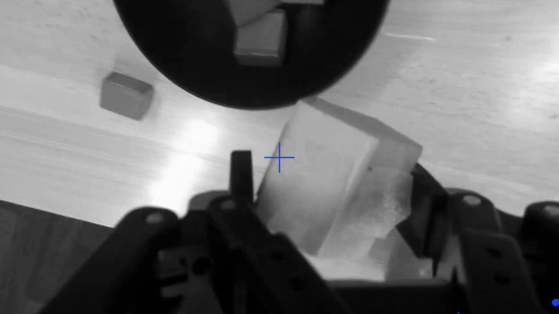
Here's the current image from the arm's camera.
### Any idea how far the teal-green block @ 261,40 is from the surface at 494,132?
199 millimeters

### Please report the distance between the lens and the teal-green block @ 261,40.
312 millimeters

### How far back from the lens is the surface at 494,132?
367 millimeters

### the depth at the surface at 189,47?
320 millimeters

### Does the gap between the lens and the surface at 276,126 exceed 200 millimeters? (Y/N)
Y

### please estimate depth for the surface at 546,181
385 millimeters

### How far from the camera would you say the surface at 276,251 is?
95 millimeters

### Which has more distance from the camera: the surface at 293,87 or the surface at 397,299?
The surface at 293,87

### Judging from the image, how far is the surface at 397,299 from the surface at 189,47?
267 millimeters

